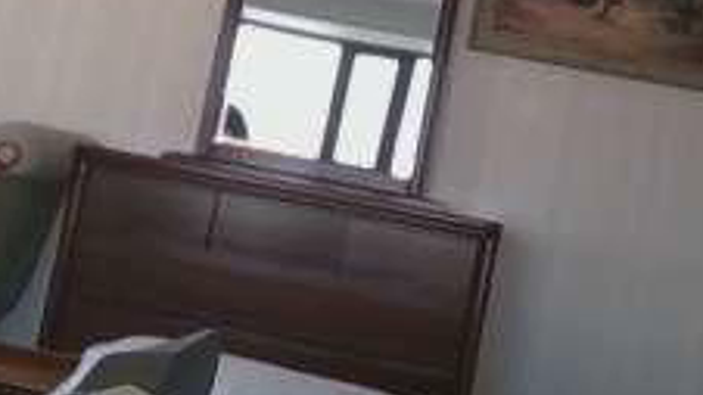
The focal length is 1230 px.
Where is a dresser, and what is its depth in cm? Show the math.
Location: (349, 284)
Endpoints: (64, 244), (482, 305)
Apparent span = sqrt((482 - 64)^2 + (305 - 244)^2) = 422 px
Physical span ≈ 111.3 cm
Distance from the camera = focal length * physical span / apparent span = 1230 * 111.3 / 422 = 324.4 cm
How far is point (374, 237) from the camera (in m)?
3.223
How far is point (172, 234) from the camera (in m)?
3.227
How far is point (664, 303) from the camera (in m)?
3.662
